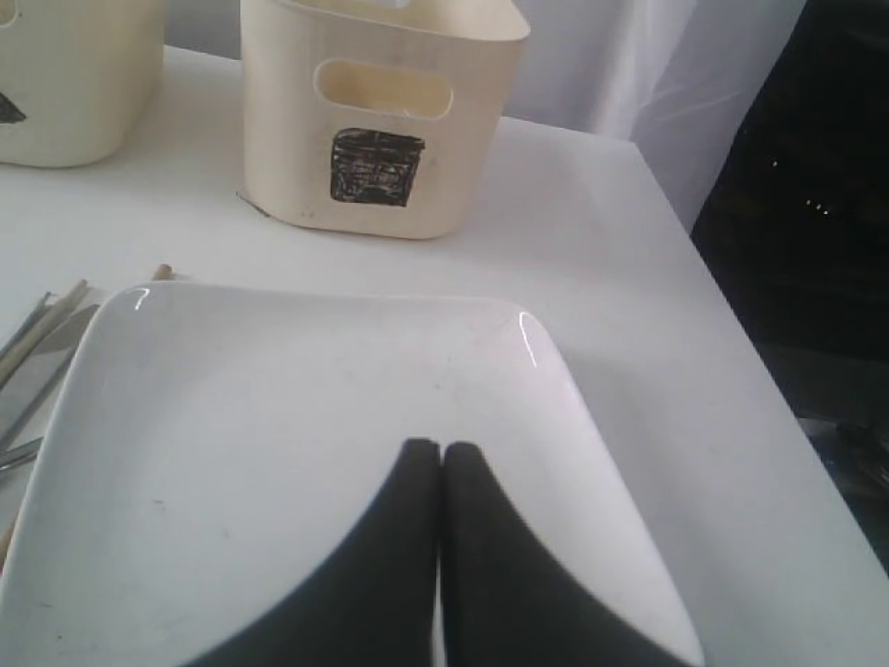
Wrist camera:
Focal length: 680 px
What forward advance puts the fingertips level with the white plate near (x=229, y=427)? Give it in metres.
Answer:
0.187
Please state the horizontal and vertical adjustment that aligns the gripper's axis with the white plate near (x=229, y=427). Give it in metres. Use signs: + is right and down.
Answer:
(-0.099, 0.097)
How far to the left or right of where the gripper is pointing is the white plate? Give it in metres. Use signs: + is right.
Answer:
-0.099
